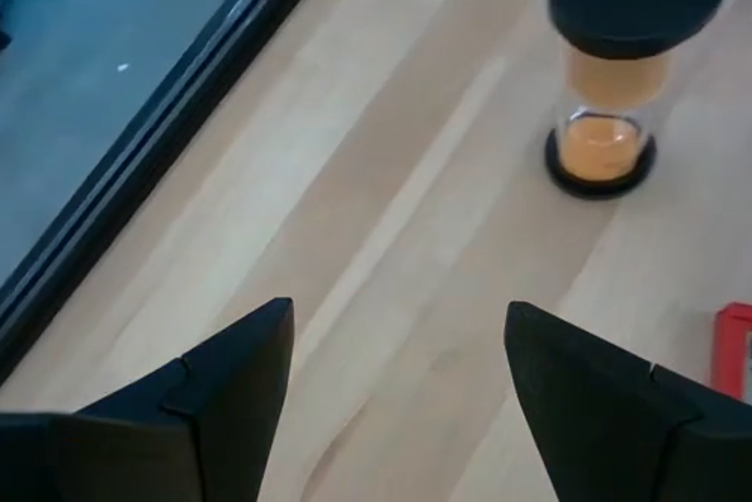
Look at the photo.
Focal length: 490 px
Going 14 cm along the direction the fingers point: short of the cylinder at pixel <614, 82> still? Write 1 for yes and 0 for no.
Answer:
0
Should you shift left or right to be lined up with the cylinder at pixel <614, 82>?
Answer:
Right, judging by the image.
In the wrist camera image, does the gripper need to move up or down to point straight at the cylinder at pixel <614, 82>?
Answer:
Up, as the camera sees it.
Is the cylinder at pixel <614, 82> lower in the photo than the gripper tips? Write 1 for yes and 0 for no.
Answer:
0.
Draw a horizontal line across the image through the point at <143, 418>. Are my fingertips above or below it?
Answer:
The fingertips appear above the point at <143, 418> in the image.
